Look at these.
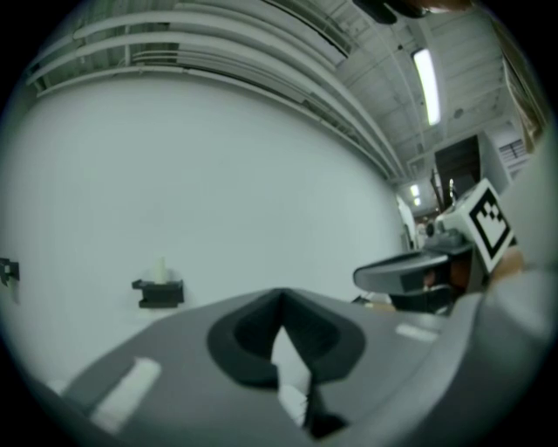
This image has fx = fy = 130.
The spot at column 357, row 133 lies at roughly 58 in from the camera.
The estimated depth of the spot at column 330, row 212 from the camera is 39 in.
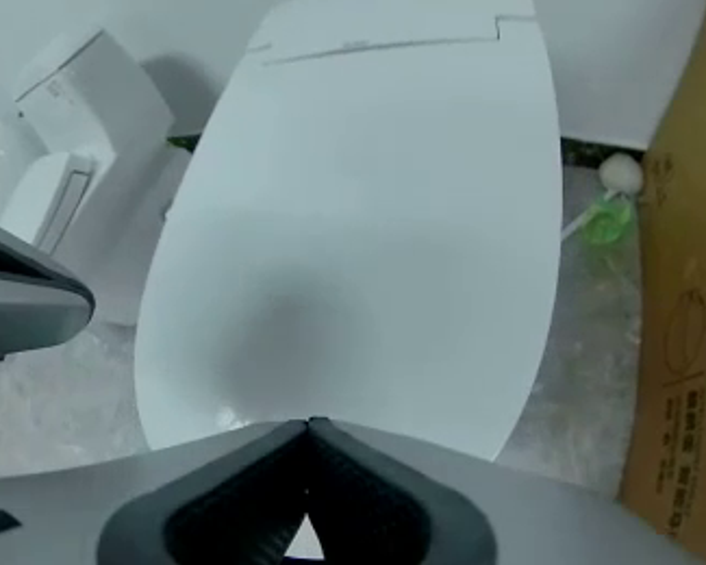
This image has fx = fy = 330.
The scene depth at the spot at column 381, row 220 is 10 in.
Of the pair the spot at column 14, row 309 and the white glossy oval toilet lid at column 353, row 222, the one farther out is the white glossy oval toilet lid at column 353, row 222.
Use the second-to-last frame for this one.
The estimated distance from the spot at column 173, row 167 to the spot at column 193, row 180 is 5 in.
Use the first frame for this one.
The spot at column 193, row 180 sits 20 in from the camera.
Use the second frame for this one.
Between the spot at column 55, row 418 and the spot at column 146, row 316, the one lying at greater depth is the spot at column 55, row 418.
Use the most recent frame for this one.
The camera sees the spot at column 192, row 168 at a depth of 13 in.
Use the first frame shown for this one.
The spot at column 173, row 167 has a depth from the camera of 18 in.
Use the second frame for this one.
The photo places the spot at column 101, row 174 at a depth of 24 in.
